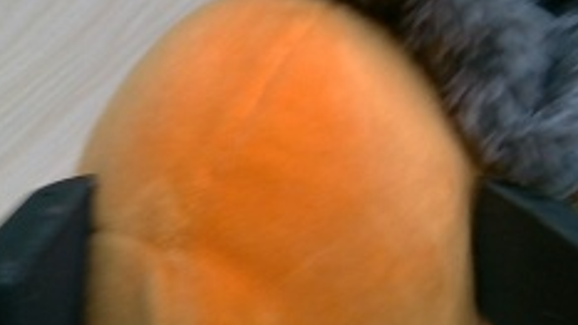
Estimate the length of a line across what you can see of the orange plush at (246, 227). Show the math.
Real size ≈ 6.1 cm
Opposite edges: (97, 227), (470, 227)
Size in the image = 470 − 97 = 373 px
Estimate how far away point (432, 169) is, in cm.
9.4
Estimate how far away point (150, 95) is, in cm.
9.3
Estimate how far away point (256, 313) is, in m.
0.080
